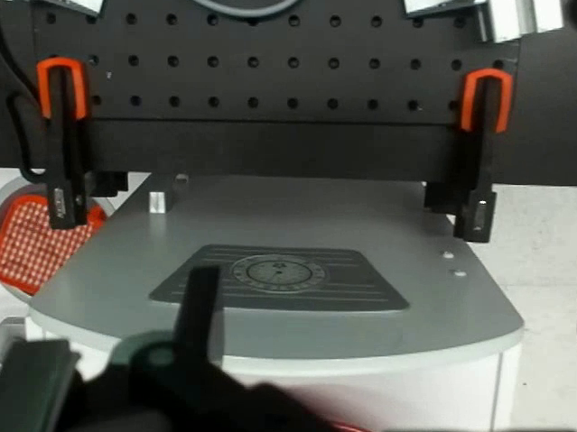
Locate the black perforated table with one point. <268, 142>
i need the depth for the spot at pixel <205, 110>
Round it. 17 inches
